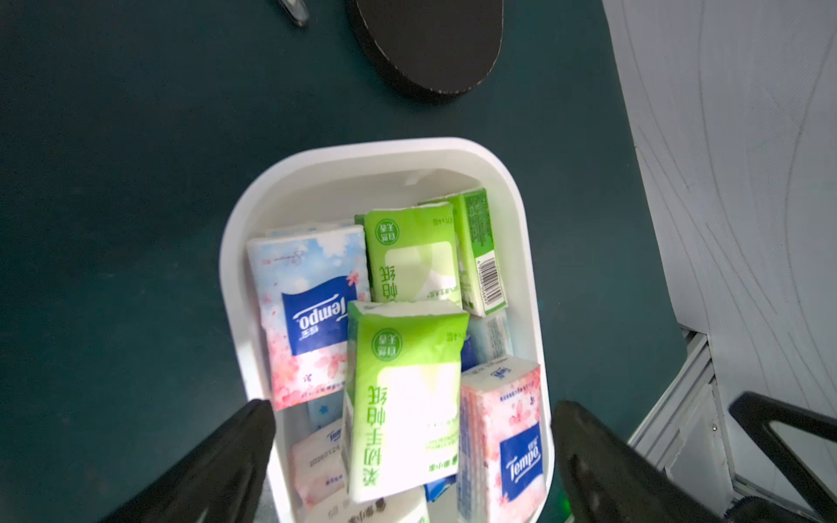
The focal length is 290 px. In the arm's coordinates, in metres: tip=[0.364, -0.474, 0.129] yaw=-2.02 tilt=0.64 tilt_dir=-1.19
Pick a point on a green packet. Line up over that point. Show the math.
Green packet: pixel (402, 398)
Where the gripper would land: (386, 387)
Offset right in the image: about 0.006 m
Offset up in the image: about -0.006 m
Image right, in the arm's axes = (cos(yaw), sin(yaw)) = (cos(-2.02), sin(-2.02)) = (-0.434, -0.901)
Image up, in the arm's axes = (-sin(yaw), cos(yaw)) = (0.901, -0.434)
Move = offset right * image right + offset up * image up = 0.006 * (-0.434, -0.901) + (-0.006) * (0.901, -0.434) = (-0.008, -0.003) m
Target = tip + move = (0.364, -0.474) + (-0.008, -0.003) = (0.356, -0.477) m
Length of the move = sqrt((-0.008)^2 + (-0.003)^2) = 0.009 m
Lined up before moving (within 0.02 m)? 0.009 < 0.02, so yes
